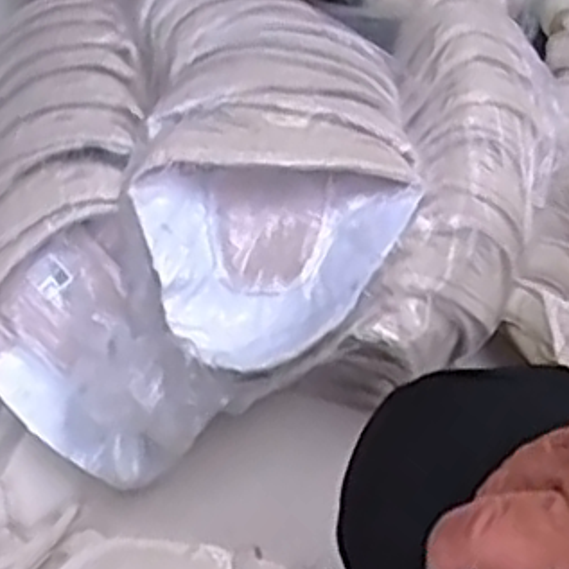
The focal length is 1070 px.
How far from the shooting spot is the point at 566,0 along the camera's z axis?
2.929 feet

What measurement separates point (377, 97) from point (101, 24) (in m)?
0.252

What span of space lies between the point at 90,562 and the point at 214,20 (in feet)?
1.651

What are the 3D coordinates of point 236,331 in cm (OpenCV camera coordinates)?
(-3.1, 2.9, 69.4)

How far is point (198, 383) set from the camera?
0.665m

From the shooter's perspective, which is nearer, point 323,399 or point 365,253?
point 365,253

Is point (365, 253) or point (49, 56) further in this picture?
point (49, 56)

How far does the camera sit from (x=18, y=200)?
761 mm

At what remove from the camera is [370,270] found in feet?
2.216

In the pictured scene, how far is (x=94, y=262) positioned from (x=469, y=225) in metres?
0.266

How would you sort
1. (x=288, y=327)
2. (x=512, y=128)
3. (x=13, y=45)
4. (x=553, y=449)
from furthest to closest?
(x=13, y=45)
(x=512, y=128)
(x=288, y=327)
(x=553, y=449)

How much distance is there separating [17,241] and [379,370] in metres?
0.265

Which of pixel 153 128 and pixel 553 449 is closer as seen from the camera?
pixel 553 449

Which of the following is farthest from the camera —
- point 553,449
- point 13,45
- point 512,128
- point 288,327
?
point 13,45

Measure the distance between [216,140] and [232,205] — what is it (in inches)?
1.74

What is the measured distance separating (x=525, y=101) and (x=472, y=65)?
0.048 m

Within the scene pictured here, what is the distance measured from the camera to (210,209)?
2.321ft

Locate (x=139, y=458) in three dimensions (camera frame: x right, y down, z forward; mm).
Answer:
(-98, 117, 739)

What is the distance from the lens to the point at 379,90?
0.773 meters

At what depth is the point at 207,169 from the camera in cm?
69.6

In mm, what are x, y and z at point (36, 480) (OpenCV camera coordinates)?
(-186, 146, 824)

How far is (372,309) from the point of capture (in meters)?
0.670

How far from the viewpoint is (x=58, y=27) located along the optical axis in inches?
34.07
